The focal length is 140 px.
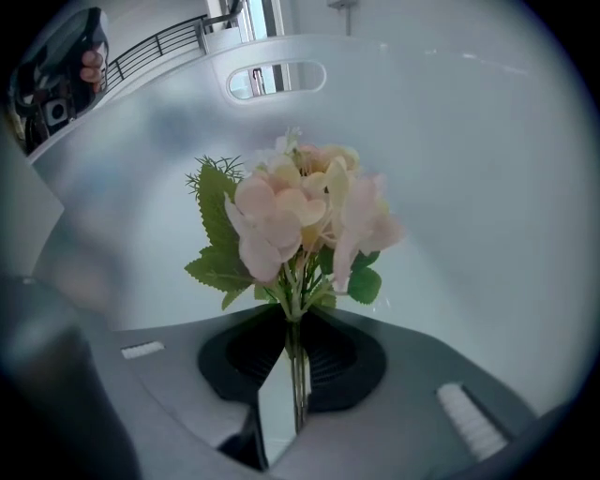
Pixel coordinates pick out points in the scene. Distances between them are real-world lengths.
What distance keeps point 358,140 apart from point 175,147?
0.835 meters

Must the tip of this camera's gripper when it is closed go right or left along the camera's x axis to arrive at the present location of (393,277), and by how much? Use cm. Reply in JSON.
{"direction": "right", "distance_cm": 19.8}

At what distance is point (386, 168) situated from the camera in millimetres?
316

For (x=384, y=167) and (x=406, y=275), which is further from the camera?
(x=384, y=167)

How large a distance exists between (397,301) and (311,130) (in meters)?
0.587

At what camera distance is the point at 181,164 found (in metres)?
0.470

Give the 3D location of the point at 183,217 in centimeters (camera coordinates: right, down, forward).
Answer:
(-34.4, -5.3, 36.0)

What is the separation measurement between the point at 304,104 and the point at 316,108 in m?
0.053

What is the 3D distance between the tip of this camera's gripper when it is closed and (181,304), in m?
0.348

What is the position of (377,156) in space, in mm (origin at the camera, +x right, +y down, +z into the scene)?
(220, -220, 334)

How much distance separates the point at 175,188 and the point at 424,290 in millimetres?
784

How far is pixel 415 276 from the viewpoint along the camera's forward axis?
0.780ft

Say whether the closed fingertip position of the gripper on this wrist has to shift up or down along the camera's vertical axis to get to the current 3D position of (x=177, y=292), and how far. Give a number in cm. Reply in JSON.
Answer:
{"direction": "down", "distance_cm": 9.3}

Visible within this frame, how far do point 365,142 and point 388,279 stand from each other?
14.85 inches

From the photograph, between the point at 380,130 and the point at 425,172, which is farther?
the point at 380,130

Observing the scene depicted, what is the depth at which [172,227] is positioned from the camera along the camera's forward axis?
0.348 m

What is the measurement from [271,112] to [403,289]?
71.9 cm

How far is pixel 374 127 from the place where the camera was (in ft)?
1.025

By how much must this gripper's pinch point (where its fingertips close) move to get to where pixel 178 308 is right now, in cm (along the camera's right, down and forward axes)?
(-29.0, 13.0, 16.4)

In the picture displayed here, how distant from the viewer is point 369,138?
33.9cm

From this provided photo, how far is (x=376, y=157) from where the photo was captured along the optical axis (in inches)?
13.23

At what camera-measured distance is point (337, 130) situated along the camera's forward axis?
0.416m

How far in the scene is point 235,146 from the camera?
0.448 m

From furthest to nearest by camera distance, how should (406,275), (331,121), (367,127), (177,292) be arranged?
1. (331,121)
2. (367,127)
3. (177,292)
4. (406,275)

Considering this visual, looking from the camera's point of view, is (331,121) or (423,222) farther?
(331,121)

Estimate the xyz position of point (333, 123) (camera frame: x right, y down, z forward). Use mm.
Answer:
(125, -393, 415)

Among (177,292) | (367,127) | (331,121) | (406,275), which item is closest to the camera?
(406,275)
